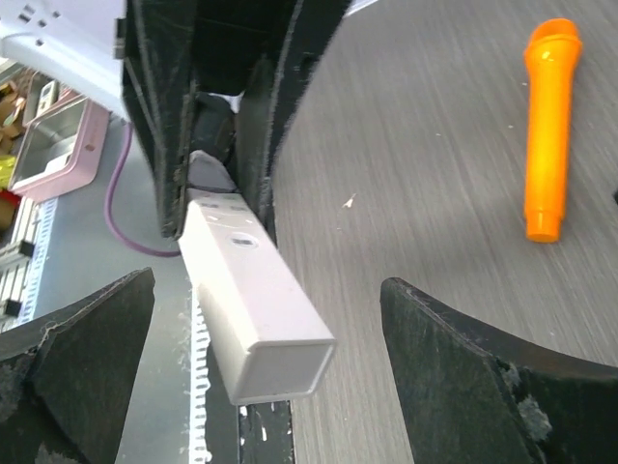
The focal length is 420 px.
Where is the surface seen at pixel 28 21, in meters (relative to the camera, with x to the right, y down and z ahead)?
(-0.261, -0.196, 0.364)

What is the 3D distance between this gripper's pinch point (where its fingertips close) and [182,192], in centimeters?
5.4

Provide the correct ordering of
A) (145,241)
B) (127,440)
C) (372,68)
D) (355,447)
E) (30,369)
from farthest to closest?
(145,241) → (372,68) → (127,440) → (355,447) → (30,369)

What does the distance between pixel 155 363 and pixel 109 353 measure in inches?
18.28

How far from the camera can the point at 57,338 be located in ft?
0.266

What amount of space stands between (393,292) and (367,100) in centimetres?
47.2

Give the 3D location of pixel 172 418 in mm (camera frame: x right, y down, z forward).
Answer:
(-163, 222, 482)

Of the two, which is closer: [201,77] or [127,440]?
[201,77]

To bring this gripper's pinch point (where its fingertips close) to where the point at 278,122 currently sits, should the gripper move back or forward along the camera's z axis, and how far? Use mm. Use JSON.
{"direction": "forward", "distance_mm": 24}

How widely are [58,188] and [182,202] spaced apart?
73.3cm

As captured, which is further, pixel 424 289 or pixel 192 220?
pixel 424 289

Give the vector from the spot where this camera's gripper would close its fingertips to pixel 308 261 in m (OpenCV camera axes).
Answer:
(0.014, 0.018, 0.349)

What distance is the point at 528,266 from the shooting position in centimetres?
40.0

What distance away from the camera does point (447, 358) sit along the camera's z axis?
9.4cm

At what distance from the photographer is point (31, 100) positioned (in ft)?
3.128

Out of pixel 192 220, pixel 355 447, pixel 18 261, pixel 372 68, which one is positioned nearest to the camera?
pixel 192 220

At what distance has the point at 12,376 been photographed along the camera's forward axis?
65 mm

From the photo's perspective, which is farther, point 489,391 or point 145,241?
point 145,241

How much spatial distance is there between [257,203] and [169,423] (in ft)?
1.337

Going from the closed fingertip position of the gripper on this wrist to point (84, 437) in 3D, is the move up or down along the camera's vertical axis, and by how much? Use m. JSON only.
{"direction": "down", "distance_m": 0.031}

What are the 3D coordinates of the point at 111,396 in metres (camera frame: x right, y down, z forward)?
(-0.053, 0.044, 0.107)

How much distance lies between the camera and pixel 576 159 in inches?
16.64

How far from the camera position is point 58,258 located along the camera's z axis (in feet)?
2.301

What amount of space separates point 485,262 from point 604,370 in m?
0.364

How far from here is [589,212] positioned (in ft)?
1.308

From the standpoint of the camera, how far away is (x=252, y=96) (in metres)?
0.190

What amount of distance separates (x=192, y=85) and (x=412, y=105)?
1.390 ft
